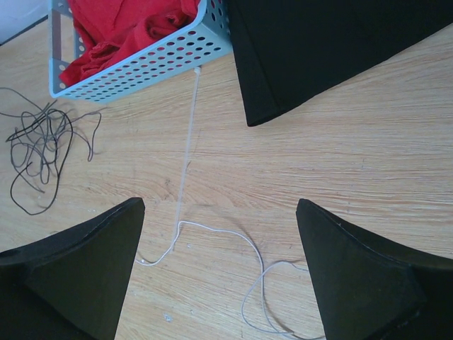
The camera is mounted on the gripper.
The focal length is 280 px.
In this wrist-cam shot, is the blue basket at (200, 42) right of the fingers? No.
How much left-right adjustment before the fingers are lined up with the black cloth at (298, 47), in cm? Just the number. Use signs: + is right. 8.2
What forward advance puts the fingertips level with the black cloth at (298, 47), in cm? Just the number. 17.7
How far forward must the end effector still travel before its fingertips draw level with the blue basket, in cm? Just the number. 21.5
